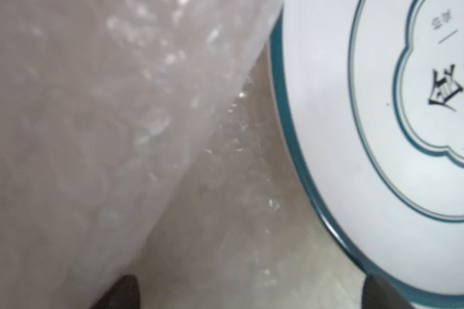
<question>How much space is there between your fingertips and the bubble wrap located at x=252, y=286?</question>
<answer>1.5 centimetres.</answer>
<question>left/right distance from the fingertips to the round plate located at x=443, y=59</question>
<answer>Right: 8.5 centimetres.</answer>
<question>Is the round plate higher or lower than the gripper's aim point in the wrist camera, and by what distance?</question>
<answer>Up: 5.2 centimetres.</answer>
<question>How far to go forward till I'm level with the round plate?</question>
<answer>6.6 centimetres.</answer>
